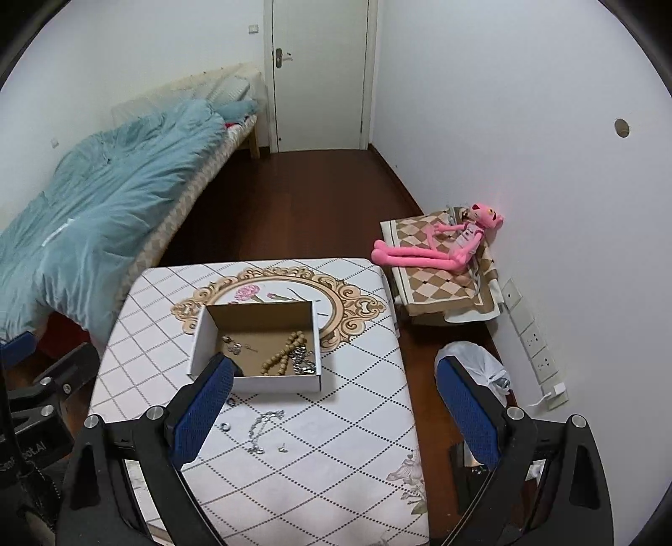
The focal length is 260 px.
Q1. Which is at less depth: the surface at (546, 251) or the surface at (500, 351)?
A1. the surface at (546, 251)

Q2. How far is the surface at (265, 129) from me, looking through this camera?
A2. ~199.4 centimeters

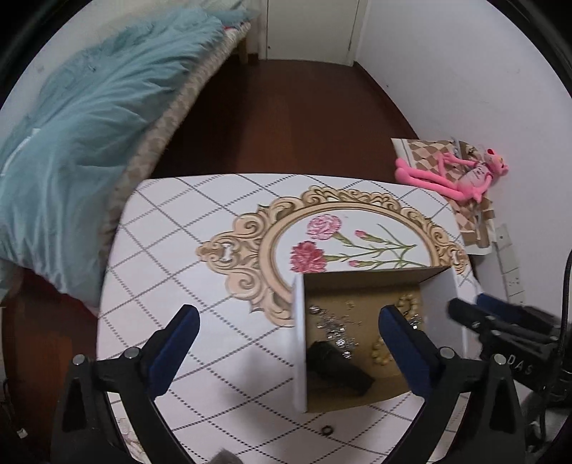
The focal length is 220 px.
Q3. Which is at less depth: the surface at (301, 115) or the surface at (194, 376)?
A3. the surface at (194, 376)

Q4. How far is the surface at (359, 291) from me, looking through this camera?
A4. ~24.2 centimeters

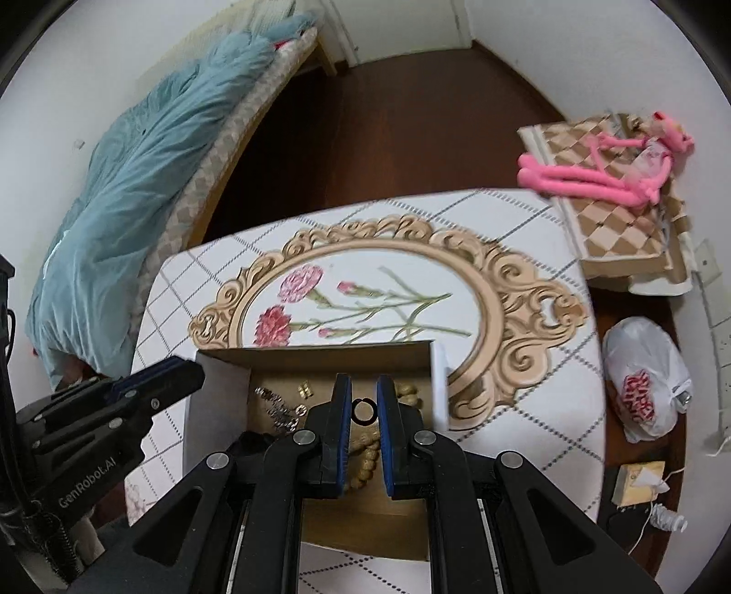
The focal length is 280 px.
Q5. Which is at less depth: the surface at (413, 97) or the surface at (160, 389)?
A5. the surface at (160, 389)

Q6. How far is the surface at (298, 102) from me, looking through this camera?
A6. ~143.7 centimeters

